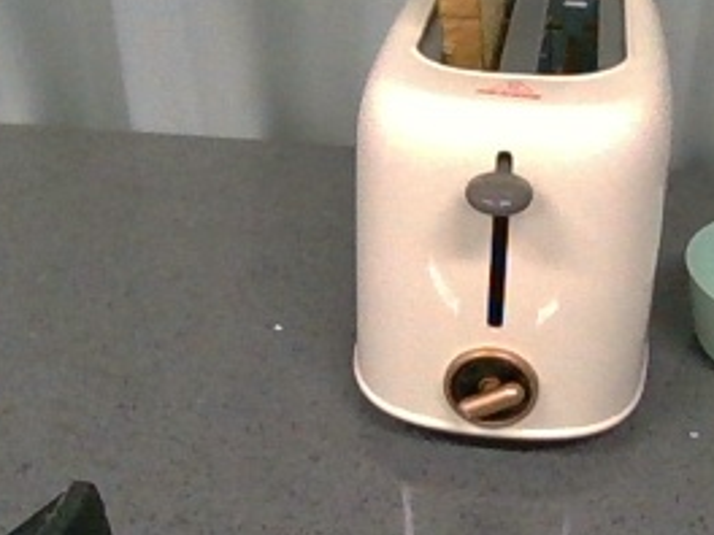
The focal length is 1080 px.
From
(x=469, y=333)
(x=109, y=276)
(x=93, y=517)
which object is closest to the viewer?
(x=93, y=517)

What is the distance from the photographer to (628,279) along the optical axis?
426mm

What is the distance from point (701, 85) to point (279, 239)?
29.4cm

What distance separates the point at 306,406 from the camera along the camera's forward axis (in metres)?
0.509

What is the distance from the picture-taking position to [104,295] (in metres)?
0.603

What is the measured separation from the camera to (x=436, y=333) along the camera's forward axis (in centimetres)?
44.5

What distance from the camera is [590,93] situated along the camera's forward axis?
0.409m

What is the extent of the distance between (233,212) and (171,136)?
142 mm

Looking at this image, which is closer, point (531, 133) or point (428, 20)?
point (531, 133)

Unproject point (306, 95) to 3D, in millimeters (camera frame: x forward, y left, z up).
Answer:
(770, 34, 120)

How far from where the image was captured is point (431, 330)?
0.445 meters

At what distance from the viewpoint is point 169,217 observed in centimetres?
69.1

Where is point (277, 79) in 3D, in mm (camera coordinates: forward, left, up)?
(769, 55, 131)

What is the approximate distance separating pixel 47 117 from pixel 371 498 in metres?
0.479

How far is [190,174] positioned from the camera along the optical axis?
0.747 m

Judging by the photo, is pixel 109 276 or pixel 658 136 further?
pixel 109 276

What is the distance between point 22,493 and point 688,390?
307 millimetres

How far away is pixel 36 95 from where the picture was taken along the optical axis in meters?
0.807

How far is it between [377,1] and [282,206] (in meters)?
0.144

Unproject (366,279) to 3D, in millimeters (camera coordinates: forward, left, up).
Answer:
(458, -5, -5)

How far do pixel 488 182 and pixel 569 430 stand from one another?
0.127 meters

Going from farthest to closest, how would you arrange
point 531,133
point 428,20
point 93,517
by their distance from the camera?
point 428,20
point 531,133
point 93,517

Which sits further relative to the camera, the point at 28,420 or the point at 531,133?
the point at 28,420
